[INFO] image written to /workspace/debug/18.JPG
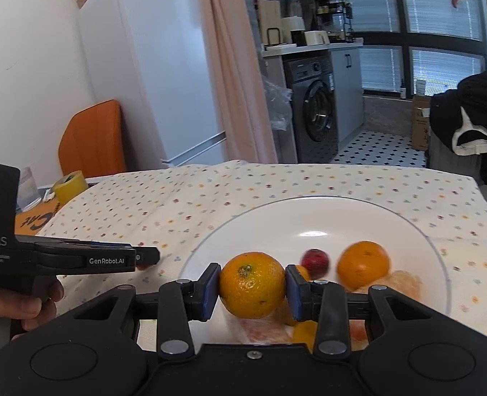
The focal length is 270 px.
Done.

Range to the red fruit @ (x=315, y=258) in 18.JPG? Its depth is about 21.3 cm.
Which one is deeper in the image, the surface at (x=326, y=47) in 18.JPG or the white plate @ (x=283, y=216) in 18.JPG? Farther: the surface at (x=326, y=47) in 18.JPG
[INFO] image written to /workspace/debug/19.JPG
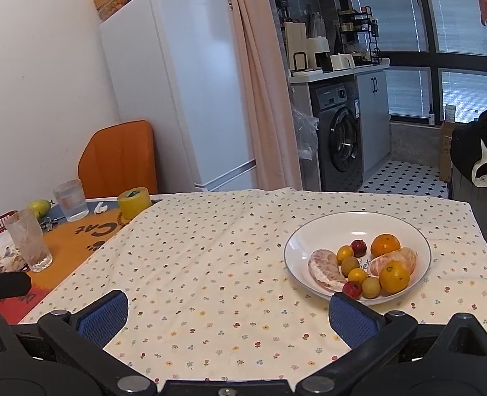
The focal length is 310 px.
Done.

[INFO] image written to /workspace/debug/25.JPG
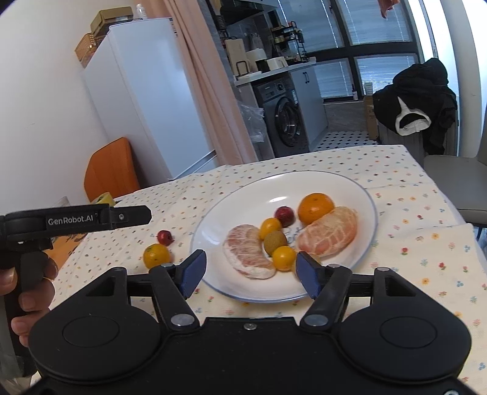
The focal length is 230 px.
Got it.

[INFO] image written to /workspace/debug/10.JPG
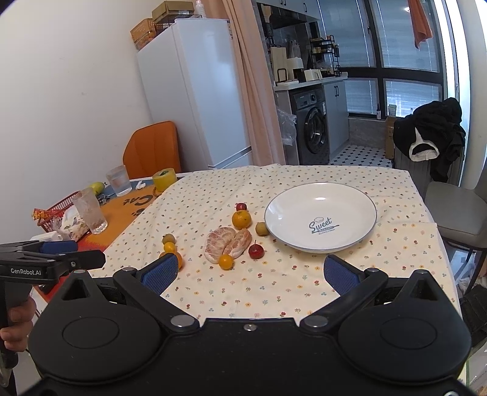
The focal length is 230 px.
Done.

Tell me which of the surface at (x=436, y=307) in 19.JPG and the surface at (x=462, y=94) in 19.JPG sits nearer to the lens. Pretty sure it's the surface at (x=436, y=307) in 19.JPG.
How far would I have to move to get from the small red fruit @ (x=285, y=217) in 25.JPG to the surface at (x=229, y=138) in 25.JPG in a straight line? They're about 107.1 cm apart.
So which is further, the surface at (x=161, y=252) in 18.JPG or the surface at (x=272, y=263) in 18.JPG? The surface at (x=161, y=252) in 18.JPG is further away.
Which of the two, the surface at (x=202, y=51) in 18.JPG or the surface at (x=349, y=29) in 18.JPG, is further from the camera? Farther: the surface at (x=349, y=29) in 18.JPG
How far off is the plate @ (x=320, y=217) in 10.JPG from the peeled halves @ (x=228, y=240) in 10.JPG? Approximately 18.4 cm.
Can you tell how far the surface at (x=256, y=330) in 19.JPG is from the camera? Depth: 35.4 cm.
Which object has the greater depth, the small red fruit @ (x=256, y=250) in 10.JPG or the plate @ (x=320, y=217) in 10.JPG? Looks like the plate.
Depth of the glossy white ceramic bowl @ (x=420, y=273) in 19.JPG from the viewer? It's 33.7 cm away.
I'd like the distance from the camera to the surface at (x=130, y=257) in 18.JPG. The camera is 20.0 cm from the surface at (x=130, y=257) in 18.JPG.
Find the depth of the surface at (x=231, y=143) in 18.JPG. Estimated at 124.0 cm.
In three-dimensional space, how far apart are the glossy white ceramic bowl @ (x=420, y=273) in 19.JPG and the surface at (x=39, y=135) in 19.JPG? I'd say 149.9 cm.
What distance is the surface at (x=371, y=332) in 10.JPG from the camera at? Maybe 4.7 cm.
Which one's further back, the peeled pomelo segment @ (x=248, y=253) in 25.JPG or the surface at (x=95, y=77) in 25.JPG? The surface at (x=95, y=77) in 25.JPG, I'd say.
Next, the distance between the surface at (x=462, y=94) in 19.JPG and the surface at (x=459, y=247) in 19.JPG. Around 254.9 cm.
